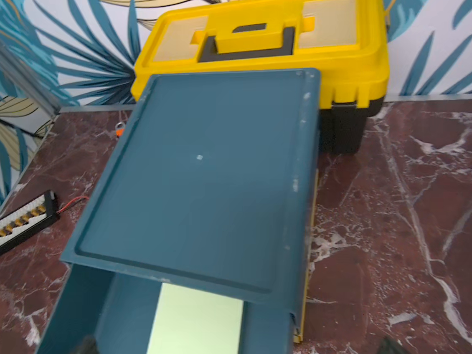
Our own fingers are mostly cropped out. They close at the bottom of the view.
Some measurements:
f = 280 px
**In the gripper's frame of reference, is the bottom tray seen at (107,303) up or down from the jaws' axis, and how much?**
Down by 0.124 m

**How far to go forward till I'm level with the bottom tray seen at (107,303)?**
0.134 m

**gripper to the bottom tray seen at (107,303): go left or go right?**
Left

